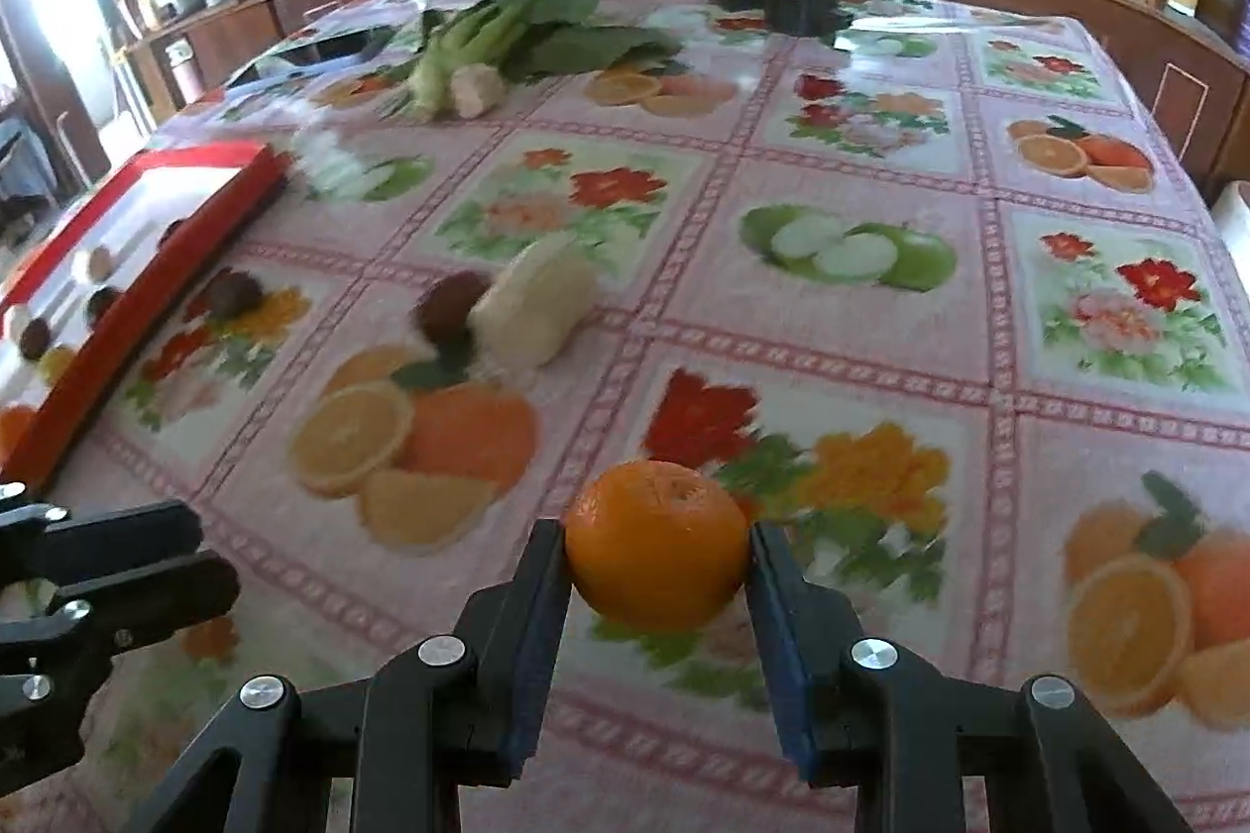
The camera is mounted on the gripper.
A rangefinder aimed at the small orange at (657, 540) accidentally measured the dark fruit at (443, 307) instead. Is the resulting reading for the small orange at (657, 540) too high or too low?
Answer: too high
Which image direction, right or left, takes a centred tool toward the red-rimmed white tray at (168, 191)?
Answer: left
A robot reported the small orange at (657, 540) as the less distant object compared with the dark fruit at (443, 307). Was that report accurate?
Answer: yes
If a sheet were pulled sideways across the picture so it covered the dark fruit at (443, 307) before the small orange at (657, 540), which side would it come from, left or right?
Answer: left
If the dark fruit at (443, 307) were moved slightly rightward in the frame, would it get farther from the small orange at (657, 540) in the image?
Answer: no
